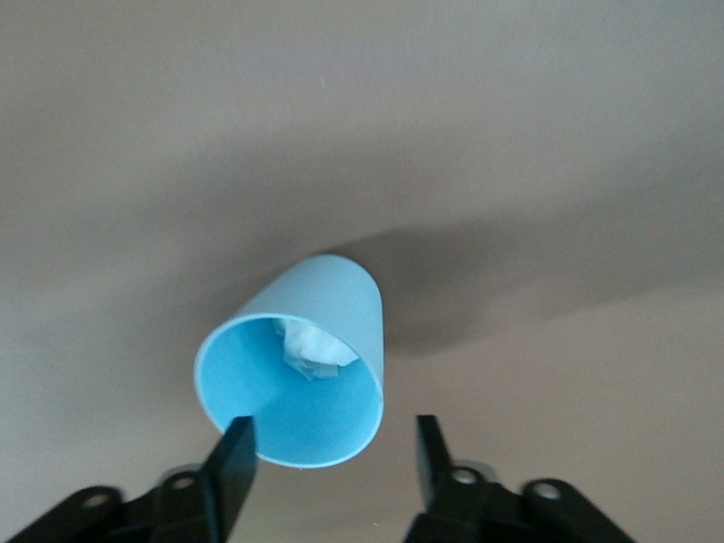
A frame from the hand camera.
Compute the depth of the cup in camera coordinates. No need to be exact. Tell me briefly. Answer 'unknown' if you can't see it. I'd estimate 23 cm.
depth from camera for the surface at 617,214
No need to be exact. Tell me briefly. Close to 20 cm.
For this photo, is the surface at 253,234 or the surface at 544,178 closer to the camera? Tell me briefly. Looks like the surface at 544,178.
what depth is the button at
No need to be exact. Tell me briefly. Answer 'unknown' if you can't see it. unknown
